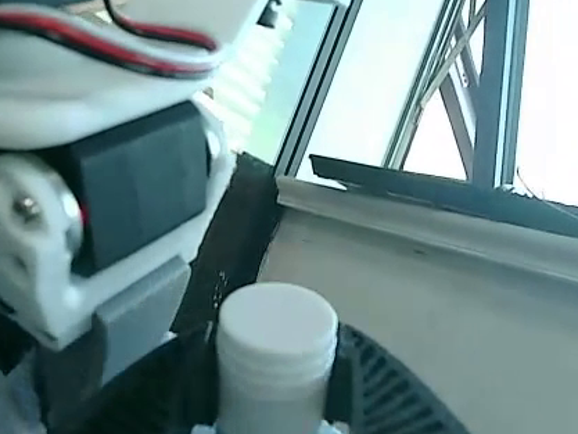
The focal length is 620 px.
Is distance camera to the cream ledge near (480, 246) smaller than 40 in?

Yes.

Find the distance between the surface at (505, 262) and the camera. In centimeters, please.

Approx. 50.5 cm.

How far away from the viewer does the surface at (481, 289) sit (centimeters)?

Approx. 53.1 cm.

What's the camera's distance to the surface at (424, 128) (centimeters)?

Approx. 76.5 cm.

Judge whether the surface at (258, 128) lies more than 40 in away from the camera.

No.

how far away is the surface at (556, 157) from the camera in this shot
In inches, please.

Approx. 27.0 in.

